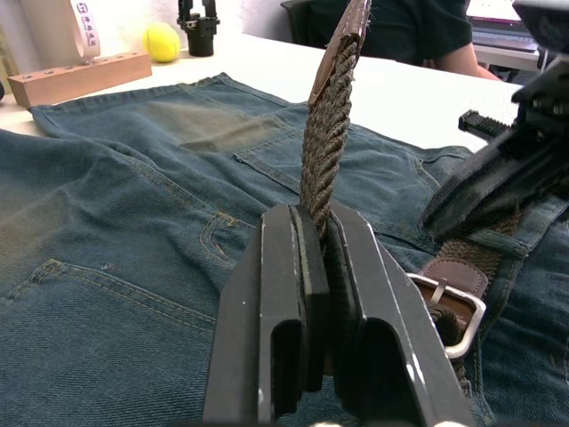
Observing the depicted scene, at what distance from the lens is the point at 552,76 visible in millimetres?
158

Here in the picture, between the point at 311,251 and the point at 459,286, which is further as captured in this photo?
the point at 459,286

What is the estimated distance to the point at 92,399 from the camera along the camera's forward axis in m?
0.159

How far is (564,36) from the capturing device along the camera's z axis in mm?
144

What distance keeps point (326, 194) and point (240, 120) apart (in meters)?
0.371

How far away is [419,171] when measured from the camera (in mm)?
344

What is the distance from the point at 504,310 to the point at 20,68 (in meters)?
0.665

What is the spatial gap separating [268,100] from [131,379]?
16.19 inches

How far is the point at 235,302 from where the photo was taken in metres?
0.061

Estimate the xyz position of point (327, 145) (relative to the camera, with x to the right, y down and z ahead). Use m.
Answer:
(0.010, -0.015, 0.081)

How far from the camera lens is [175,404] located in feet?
0.524

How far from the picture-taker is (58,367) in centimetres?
17.1

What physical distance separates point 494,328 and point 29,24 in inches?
25.49

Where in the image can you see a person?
(399,27)

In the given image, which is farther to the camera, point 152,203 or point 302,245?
point 152,203

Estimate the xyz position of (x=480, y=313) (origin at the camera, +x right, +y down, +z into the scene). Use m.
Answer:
(0.084, 0.043, 0.146)

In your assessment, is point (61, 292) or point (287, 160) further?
point (287, 160)

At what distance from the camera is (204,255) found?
0.734 ft
